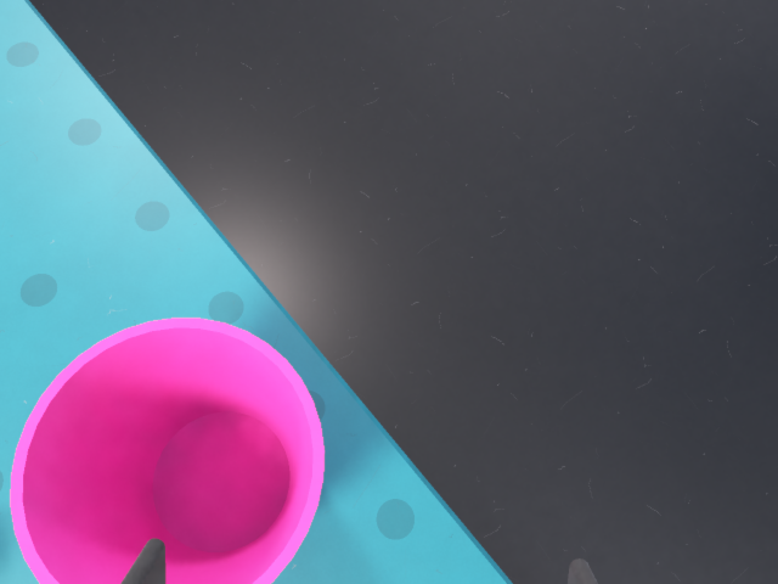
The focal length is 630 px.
<question>teleop check: sideways distance from claw to the spot at (430, 542)? Answer in millimeters. Leave out the unit. Positive means right.</question>
<answer>+19</answer>
<question>how much further does the gripper need to advance to be level with the cup at (169, 459)
Answer in millimeters. Leave out the unit.</question>
<answer>127</answer>
<question>Give the two-axis move, ignoring depth, that centers the gripper on the spot at (54, 186). Answer in millimeters. Leave out the unit. Count right and down as positive.</question>
<answer>-143, -58</answer>
<question>how far forward along the approach axis is the spot at (54, 186) relative to the finger tips
Answer in millimeters. Leave out the unit.</question>
<answer>186</answer>
<question>My fingers need to get to the spot at (94, 135). Left or right, up or down, forward or back, by how much each? Answer in millimeters. Leave out the unit. Use signs: + is right and down and forward.</question>
<answer>-130, -80, +201</answer>
<question>At what distance from the camera does the spot at (430, 542) appear? Answer in millimeters. Leave out the unit.</question>
<answer>236</answer>
<question>Need to know: does aligning with the cup at (169, 459) require a leftward move of the jaws?</question>
<answer>Yep.</answer>
